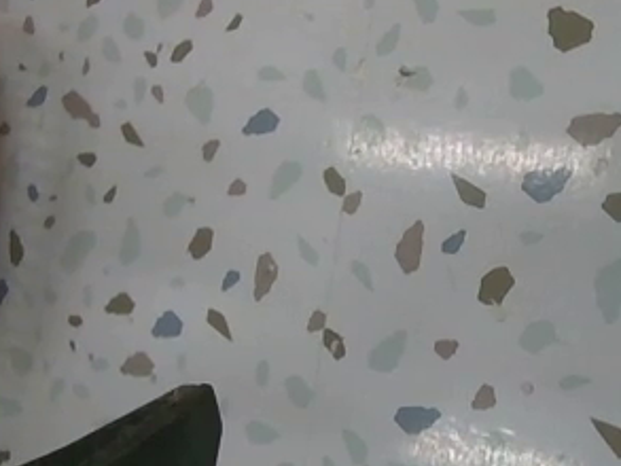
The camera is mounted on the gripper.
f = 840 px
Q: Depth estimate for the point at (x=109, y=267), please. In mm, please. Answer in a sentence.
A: Judging by eye, the point at (x=109, y=267) is 425 millimetres from the camera.
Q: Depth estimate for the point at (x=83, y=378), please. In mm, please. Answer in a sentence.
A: Judging by eye, the point at (x=83, y=378) is 428 millimetres from the camera.
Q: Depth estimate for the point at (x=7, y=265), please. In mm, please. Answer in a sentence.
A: Judging by eye, the point at (x=7, y=265) is 469 millimetres from the camera.
